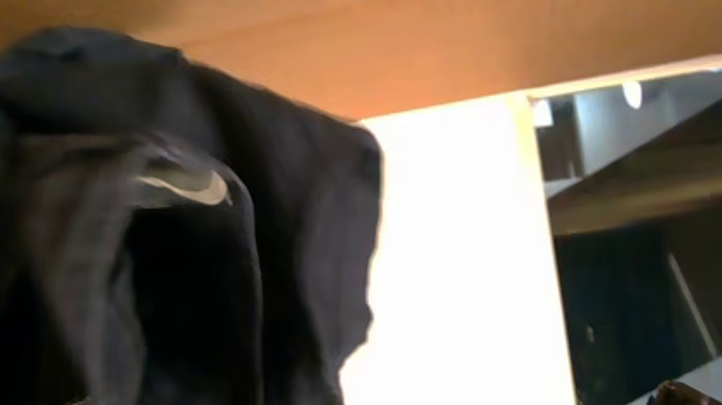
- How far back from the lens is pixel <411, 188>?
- 20.4 inches.
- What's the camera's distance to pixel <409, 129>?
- 20.6 inches.
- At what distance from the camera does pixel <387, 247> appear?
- 20.4 inches.
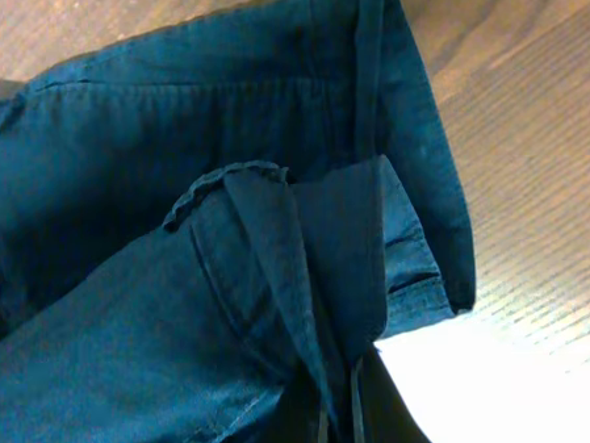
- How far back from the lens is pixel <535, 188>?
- 8.3 inches.
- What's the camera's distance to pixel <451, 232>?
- 8.7 inches.
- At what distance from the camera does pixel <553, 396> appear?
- 8.9 inches.
